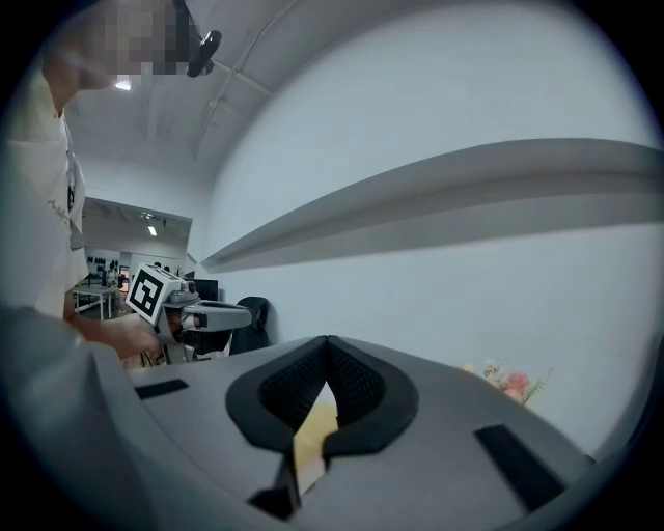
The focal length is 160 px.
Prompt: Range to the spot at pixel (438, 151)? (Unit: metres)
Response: approx. 0.242 metres

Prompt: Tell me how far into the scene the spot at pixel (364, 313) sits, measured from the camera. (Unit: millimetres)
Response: approx. 502 millimetres

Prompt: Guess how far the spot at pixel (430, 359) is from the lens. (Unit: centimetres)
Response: approx. 35.4 centimetres

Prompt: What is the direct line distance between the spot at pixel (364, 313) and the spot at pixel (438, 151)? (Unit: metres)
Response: approx. 0.484 metres

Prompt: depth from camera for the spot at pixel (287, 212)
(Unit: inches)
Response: approx. 21.5 inches

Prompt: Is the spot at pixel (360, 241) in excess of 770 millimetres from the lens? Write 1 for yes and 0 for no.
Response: 0

